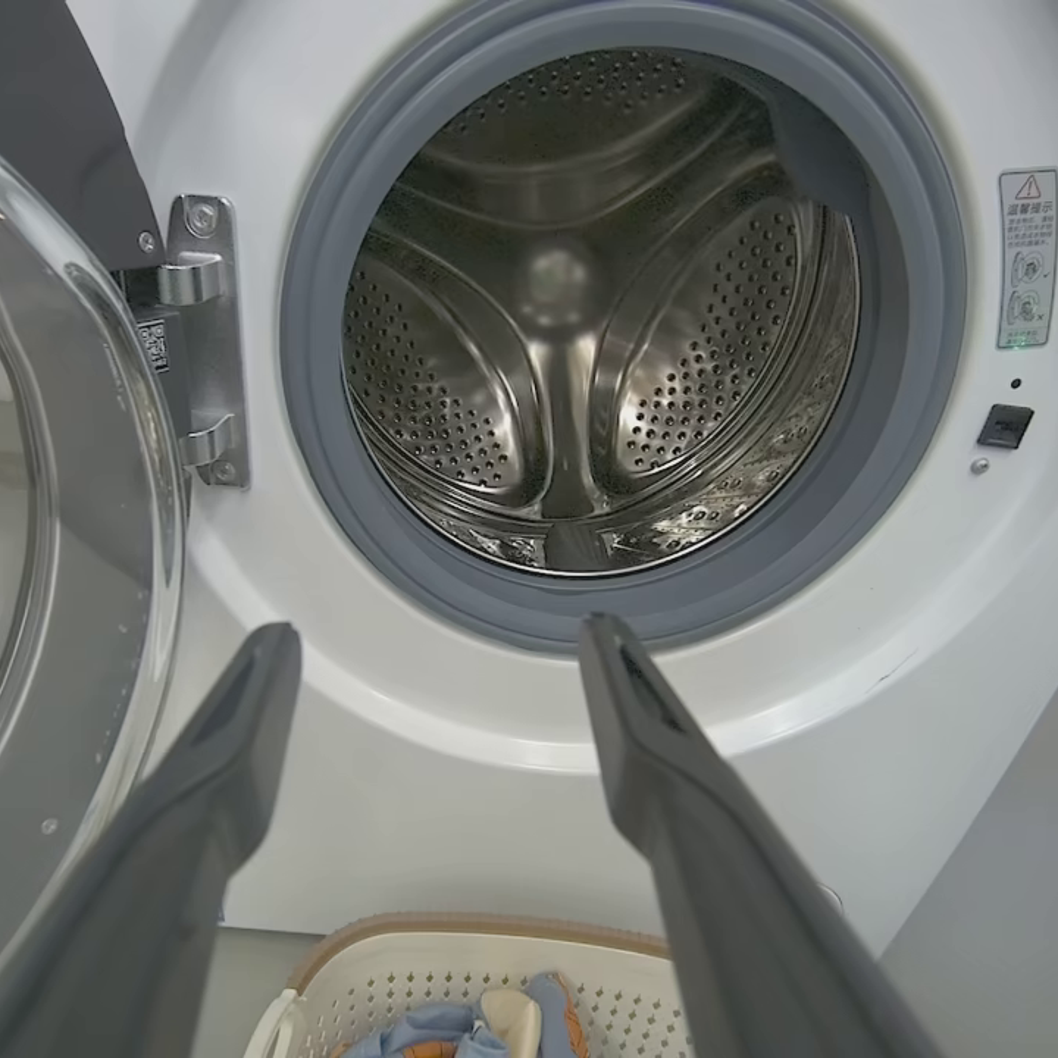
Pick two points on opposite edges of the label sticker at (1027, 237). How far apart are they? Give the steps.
Real size ~ 7.7 cm
Opposite edges: (1026, 348), (1029, 171)
Size in pixels = sqrt((1029 - 1026)**2 + (348 - 171)**2) = 177 px
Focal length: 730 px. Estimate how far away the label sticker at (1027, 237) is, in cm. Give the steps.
Distance from the camera = focal length * real size / size in pixels = 730 * 7.7 / 177 = 31.8 cm
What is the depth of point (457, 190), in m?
0.562
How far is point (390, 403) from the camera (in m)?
0.640
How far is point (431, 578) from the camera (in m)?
0.406
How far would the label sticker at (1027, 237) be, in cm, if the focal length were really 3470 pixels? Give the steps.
Distance from the camera = focal length * real size / size in pixels = 3470 * 7.7 / 177 = 151.0 cm
